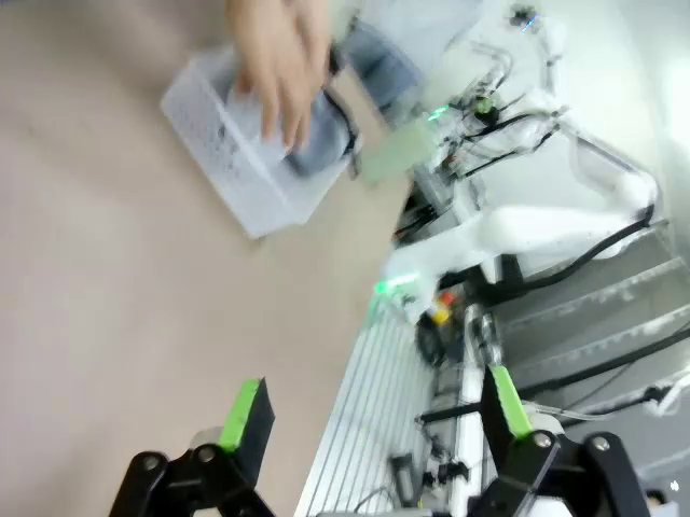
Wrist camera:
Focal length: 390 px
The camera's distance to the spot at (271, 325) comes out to 0.42 metres.
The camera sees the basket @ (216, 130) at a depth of 0.37 metres.
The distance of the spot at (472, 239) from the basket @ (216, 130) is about 0.70 metres.
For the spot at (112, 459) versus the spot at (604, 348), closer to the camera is the spot at (112, 459).
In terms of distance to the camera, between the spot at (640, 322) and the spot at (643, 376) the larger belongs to the spot at (640, 322).
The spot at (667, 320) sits 2.59 metres from the camera.
